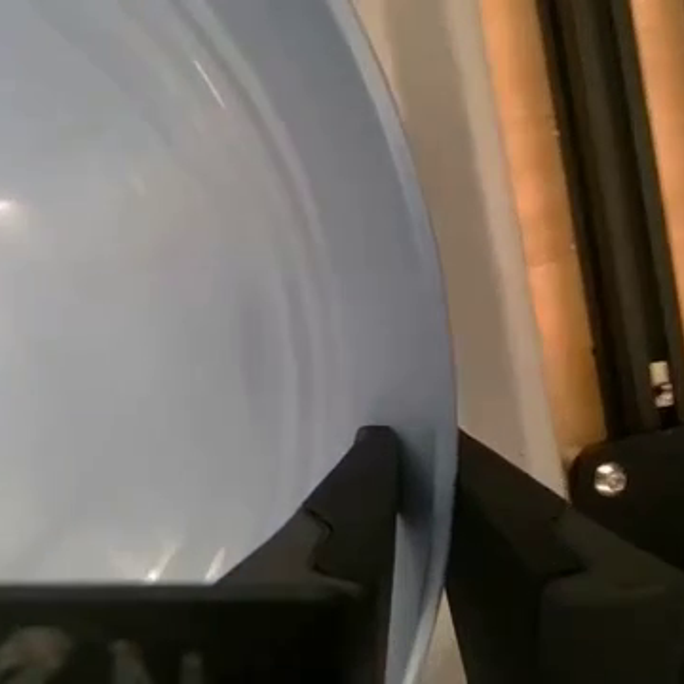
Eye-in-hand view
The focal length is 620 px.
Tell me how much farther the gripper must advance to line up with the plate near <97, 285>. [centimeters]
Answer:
4.5
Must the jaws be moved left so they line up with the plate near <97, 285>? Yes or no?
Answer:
yes
